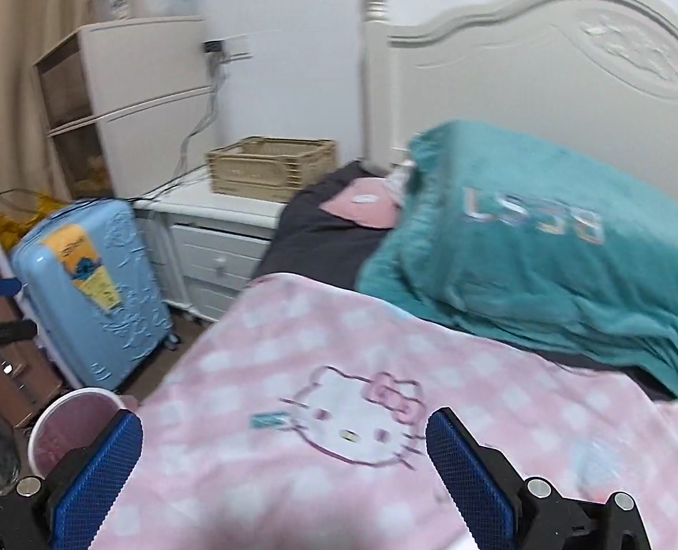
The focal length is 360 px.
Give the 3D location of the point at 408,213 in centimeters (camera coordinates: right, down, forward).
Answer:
(14.4, -12.9, 72.1)

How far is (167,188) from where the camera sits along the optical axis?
3.263 feet

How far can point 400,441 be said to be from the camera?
36.2 cm

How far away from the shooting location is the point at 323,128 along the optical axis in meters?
1.07

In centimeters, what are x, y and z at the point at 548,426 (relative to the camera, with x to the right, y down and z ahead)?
(27.0, 17.5, 35.9)

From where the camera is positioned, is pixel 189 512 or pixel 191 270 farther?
pixel 191 270

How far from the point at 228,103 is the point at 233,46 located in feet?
0.73

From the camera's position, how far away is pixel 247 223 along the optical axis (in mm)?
808

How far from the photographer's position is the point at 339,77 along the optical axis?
3.166 ft

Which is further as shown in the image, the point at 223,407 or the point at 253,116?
the point at 253,116

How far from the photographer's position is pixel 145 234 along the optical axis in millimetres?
1011

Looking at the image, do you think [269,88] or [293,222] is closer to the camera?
[293,222]

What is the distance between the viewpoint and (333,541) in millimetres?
266

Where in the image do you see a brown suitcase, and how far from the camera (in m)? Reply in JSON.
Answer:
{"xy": [14, 375], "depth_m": 0.654}

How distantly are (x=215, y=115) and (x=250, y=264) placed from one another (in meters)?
0.66

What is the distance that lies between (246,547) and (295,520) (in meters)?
0.06

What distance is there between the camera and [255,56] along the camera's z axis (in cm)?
101.5

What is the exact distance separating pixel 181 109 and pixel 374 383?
1046 mm
